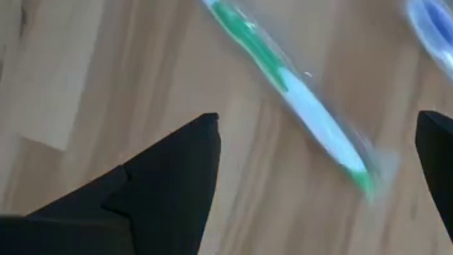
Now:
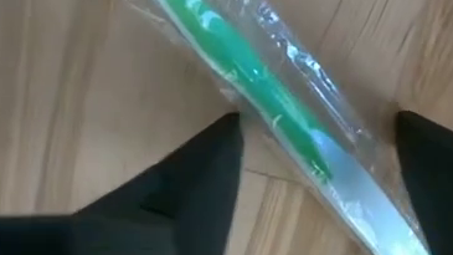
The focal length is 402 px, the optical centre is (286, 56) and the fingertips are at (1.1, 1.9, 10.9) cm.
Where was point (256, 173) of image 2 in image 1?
[254, 99]
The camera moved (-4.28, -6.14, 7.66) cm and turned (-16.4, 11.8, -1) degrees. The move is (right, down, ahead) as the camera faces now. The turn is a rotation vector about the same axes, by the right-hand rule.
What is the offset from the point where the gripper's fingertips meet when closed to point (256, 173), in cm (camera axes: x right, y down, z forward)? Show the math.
In image 1: (254, 99)
Lens distortion: small
With the camera's turn undone = (254, 99) rotated by (16.4, -11.8, 1) degrees = (167, -19)
Parallax in y = -19 − 173 = -192 px
Pixels from centre = -19 − 56 = -75 px
Depth = (focal length × move down − pixels from centre × move ahead) ÷ parallax = (402 × (-6.14) − (-75) × 7.66) ÷ (-192) = (-2468.28 − (-574.5)) ÷ (-192) = -1893.78 ÷ (-192) = 9.9 cm
Right of the camera = (x − centre x) × depth ÷ focal length = (256 − 286) × 9.9 ÷ 402 = -0.7 cm
Down from the camera = (y − centre y) × depth ÷ focal length = (173 − 56) × 9.9 ÷ 402 = 2.9 cm
Offset = (right, down, depth) − fingertips = (-0.7, 2.9, 9.9) − (1.1, 1.9, 10.9) = (-1.8, 1.0, -1.0) cm
If I closed now, would that point be between the fingertips? yes
